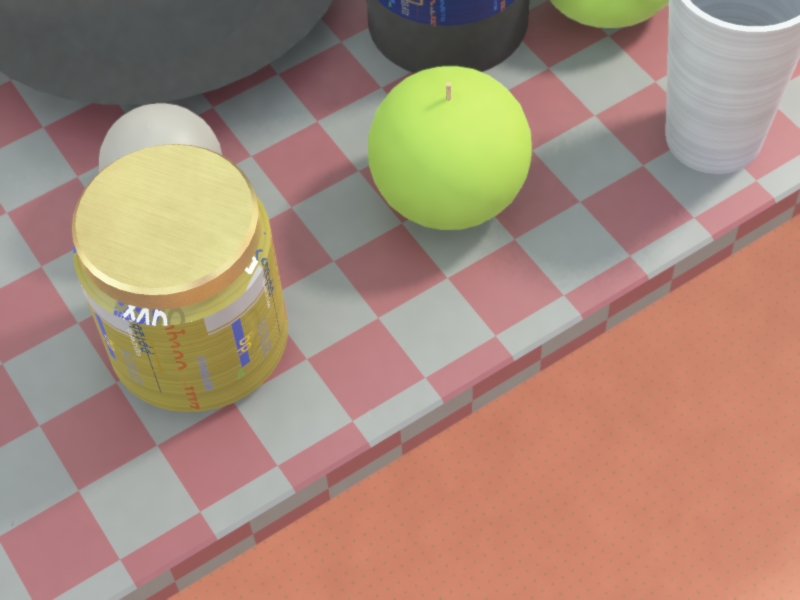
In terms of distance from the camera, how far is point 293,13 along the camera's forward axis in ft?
2.633

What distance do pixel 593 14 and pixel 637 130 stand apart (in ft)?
0.212

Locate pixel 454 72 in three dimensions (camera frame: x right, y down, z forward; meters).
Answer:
(0.026, -0.107, 0.705)

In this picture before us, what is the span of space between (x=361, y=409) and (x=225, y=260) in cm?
11.3

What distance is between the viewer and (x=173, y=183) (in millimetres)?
635

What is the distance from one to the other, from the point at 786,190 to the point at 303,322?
0.818ft

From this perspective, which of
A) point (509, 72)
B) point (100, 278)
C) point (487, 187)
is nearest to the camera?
point (100, 278)

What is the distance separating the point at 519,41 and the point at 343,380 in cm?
22.4

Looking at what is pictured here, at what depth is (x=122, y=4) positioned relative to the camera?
827mm

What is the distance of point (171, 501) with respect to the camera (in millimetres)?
665

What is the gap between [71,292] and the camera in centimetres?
72.8

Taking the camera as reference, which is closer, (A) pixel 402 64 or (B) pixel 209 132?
(B) pixel 209 132

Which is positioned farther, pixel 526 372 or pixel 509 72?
pixel 509 72

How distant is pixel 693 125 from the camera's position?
2.379ft

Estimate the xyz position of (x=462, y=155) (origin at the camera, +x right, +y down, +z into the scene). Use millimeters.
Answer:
(29, -66, 684)

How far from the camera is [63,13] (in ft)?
2.706

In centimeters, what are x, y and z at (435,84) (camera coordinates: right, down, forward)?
(1.7, -10.0, 69.8)

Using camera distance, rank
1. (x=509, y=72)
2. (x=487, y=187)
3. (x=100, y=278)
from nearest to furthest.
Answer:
(x=100, y=278)
(x=487, y=187)
(x=509, y=72)

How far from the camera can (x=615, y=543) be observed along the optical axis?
53.51 inches

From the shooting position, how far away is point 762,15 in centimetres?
72.3

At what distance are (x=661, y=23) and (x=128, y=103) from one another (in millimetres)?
288

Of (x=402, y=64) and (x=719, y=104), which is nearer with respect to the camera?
(x=719, y=104)

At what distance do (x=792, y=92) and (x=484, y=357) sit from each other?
0.748ft
